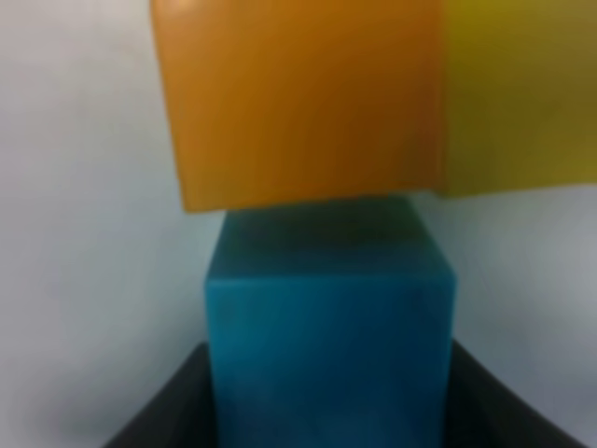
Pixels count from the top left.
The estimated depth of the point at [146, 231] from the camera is 122 mm.
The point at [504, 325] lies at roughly 142 mm from the camera.
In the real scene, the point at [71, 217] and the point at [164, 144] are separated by 25 mm, point to point.
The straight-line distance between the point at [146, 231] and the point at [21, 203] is 25 mm.
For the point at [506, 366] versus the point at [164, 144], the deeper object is the point at [506, 366].
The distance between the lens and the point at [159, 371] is 133 mm.
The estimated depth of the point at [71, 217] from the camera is 118 mm.
